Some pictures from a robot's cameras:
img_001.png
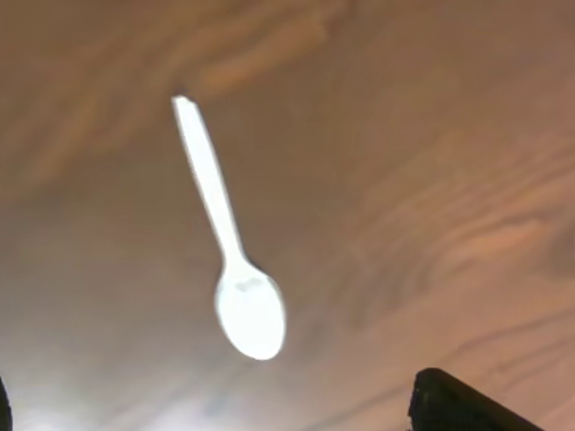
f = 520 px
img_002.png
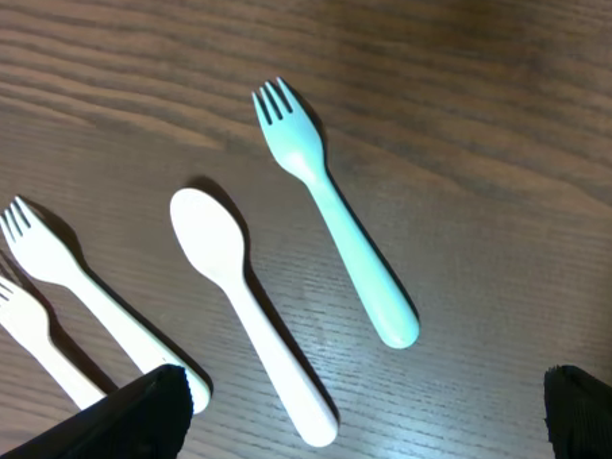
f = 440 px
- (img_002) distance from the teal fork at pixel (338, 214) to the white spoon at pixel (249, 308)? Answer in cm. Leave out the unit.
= 7
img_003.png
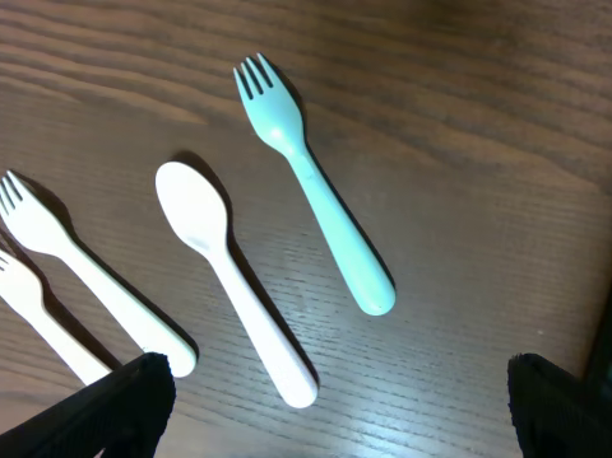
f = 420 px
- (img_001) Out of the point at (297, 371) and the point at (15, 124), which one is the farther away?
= point at (297, 371)
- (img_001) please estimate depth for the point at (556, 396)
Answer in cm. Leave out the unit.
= 41
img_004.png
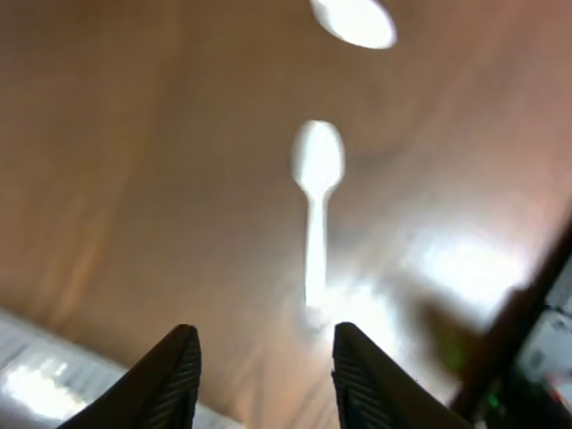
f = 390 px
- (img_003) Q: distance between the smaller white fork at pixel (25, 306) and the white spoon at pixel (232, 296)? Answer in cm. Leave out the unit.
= 13
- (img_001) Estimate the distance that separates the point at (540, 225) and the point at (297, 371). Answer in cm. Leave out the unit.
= 20
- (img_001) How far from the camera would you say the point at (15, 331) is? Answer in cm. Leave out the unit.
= 28
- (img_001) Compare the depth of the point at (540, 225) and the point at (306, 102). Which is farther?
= point at (540, 225)
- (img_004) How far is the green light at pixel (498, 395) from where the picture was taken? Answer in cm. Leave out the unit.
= 37
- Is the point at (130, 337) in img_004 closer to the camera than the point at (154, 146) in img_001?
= No.
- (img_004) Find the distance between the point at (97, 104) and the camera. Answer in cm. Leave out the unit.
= 33
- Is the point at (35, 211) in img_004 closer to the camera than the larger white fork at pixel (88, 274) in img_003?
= No.
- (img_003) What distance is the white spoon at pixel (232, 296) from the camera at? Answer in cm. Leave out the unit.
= 24
